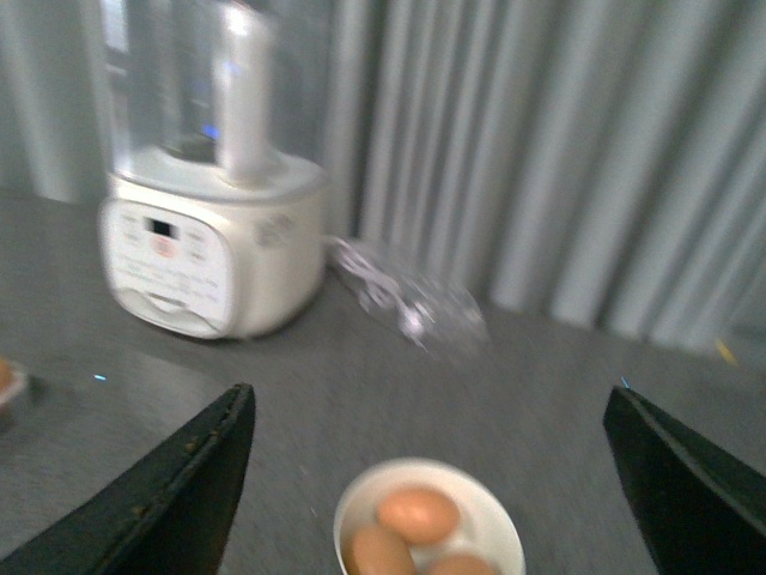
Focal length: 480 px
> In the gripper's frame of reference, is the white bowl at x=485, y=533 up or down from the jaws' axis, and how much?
down: 9.5 inches
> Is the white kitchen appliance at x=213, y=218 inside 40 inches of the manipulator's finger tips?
yes
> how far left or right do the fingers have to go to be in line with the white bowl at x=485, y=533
right: 2.5 inches
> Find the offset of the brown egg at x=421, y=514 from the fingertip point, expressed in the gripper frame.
right: 0.7 inches; down: 8.6 inches; forward: 4.9 inches
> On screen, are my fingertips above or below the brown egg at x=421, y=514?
above
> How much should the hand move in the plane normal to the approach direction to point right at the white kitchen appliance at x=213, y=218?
left: 6.6 inches; down: 3.6 inches
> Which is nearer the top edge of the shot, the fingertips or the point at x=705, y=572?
the fingertips
